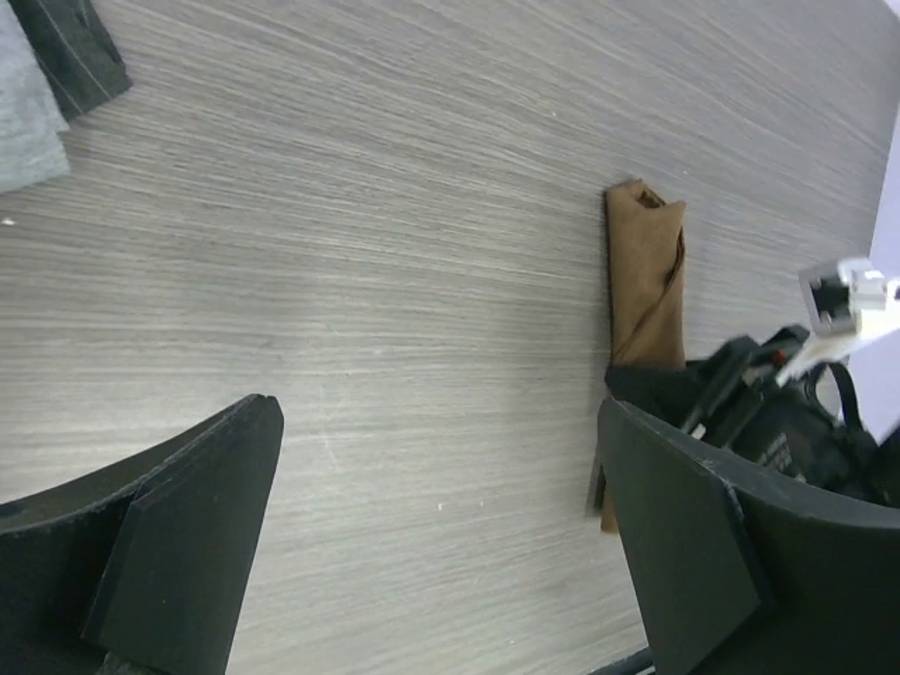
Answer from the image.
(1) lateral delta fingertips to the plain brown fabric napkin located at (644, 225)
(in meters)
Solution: right 0.141 metres
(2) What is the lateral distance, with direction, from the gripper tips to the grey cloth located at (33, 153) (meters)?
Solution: left 0.140 metres
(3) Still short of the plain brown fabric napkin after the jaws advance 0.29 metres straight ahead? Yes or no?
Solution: no
